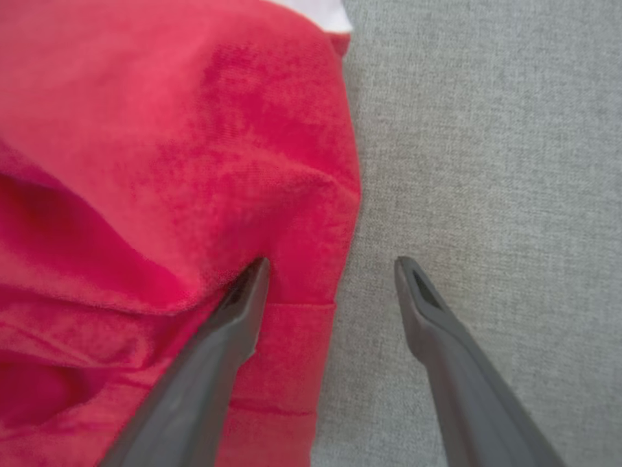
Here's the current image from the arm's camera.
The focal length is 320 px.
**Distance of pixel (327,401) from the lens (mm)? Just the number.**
111

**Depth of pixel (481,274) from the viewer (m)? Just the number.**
0.101

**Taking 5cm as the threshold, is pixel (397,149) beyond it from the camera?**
yes

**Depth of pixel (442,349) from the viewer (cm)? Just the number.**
6.8

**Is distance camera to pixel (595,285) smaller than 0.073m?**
no

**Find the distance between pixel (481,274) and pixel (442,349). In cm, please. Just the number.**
4.5

